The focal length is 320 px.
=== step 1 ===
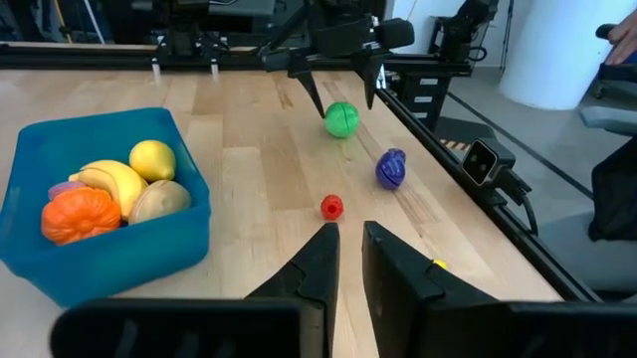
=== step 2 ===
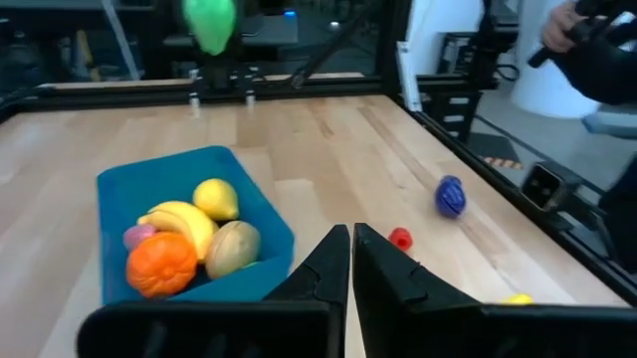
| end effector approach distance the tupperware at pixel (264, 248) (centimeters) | 15.4 |
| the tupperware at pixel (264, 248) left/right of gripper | left |
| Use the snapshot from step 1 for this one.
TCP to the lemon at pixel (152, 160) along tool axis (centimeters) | 20.5 |
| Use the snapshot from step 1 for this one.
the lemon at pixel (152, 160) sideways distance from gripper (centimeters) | 17.6 to the left |
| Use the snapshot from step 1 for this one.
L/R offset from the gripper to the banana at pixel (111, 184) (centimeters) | 20.1 to the left |
